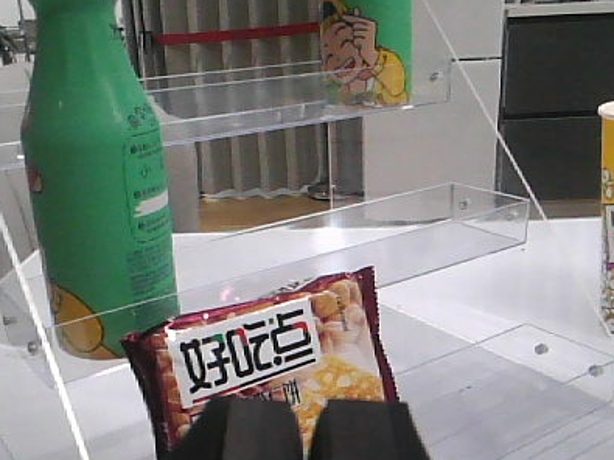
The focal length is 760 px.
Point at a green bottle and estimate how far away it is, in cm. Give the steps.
Pixel: (92, 137)
Edge pixels: (25, 156), (161, 139)
Size in pixels = sqrt((161 - 25)**2 + (156 - 139)**2) = 137 px
True size ~ 6.3 cm
Depth = focal length * true size / size in pixels = 760 * 6.3 / 137 = 34.9 cm
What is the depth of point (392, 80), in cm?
51.6
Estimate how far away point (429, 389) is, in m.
0.543
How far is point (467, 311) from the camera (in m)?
0.675
